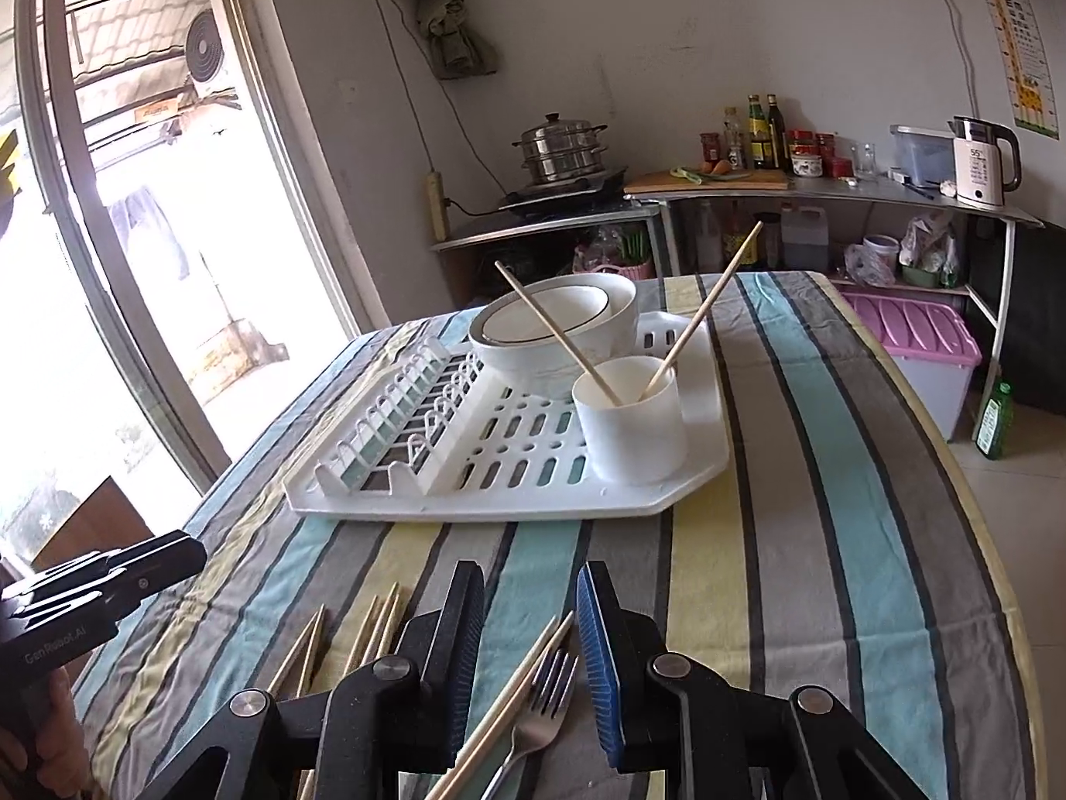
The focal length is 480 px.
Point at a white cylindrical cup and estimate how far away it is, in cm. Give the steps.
Pixel: (635, 442)
Edges: (582, 430), (681, 411)
Apparent span = √((681 - 582)² + (430 - 411)²) = 101 px
Physical span ≈ 6.3 cm
Depth = focal length × physical span / apparent span = 480 × 6.3 / 101 = 29.9 cm
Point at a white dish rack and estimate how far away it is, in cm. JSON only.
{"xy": [423, 438], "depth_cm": 40.3}
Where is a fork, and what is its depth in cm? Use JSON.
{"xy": [539, 718], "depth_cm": 20.8}
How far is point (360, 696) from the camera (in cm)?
6.8
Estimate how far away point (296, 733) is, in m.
0.063
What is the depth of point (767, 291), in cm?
50.2
